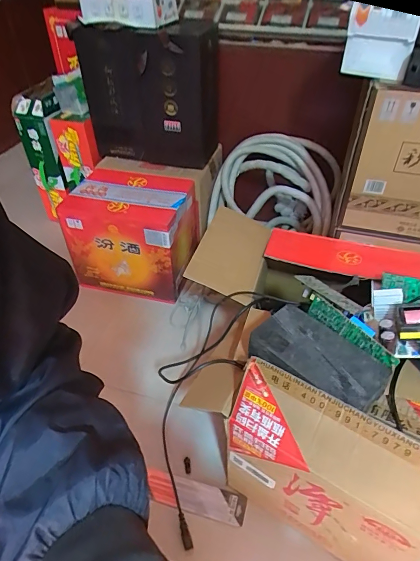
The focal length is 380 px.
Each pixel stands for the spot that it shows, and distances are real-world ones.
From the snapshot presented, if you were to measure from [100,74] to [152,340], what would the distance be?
72.3 cm

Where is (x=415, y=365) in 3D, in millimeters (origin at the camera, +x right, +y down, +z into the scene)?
(324, 134, 604)

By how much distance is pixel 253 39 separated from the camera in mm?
942

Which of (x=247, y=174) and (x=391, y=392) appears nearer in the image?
(x=391, y=392)

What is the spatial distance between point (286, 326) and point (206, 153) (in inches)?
28.15

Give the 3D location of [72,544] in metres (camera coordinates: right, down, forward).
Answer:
(-0.074, 0.141, 0.204)

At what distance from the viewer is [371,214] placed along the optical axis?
87.2 centimetres

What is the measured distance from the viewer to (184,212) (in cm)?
108.6

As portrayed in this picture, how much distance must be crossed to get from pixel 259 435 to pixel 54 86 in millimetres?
1116

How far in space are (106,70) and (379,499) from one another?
1.093 m

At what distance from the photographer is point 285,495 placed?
2.109 feet

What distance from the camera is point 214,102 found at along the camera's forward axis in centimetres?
110.4

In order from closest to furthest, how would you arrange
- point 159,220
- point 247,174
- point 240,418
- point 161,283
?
point 240,418 → point 159,220 → point 161,283 → point 247,174

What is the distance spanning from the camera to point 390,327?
1.950ft

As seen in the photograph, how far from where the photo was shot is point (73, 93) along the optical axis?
111.1 cm

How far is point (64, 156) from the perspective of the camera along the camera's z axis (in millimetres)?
1208

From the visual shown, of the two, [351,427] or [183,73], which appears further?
[183,73]

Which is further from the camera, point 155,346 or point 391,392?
point 155,346

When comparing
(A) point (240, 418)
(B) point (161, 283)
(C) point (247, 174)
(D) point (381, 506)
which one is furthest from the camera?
(C) point (247, 174)

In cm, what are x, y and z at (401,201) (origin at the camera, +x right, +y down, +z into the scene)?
(41.4, -17.1, 83.1)

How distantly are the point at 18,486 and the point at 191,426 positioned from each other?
0.678 meters

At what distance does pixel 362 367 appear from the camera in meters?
0.558

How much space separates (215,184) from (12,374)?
3.446 ft
